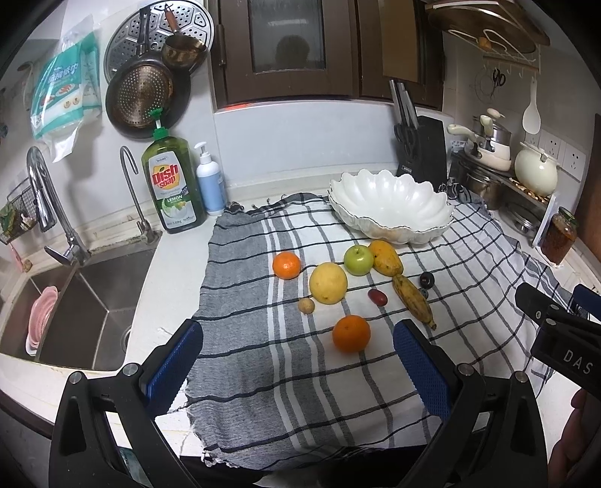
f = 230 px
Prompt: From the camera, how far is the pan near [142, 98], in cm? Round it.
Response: 34 cm

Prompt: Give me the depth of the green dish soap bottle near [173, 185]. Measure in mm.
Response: 435 mm

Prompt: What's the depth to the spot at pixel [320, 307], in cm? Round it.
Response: 33 cm

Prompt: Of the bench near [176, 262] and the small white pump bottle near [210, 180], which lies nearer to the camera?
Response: the bench

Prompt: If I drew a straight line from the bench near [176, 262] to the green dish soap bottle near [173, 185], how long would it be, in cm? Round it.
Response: 17 cm

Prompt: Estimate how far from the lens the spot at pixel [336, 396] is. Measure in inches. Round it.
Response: 9 in

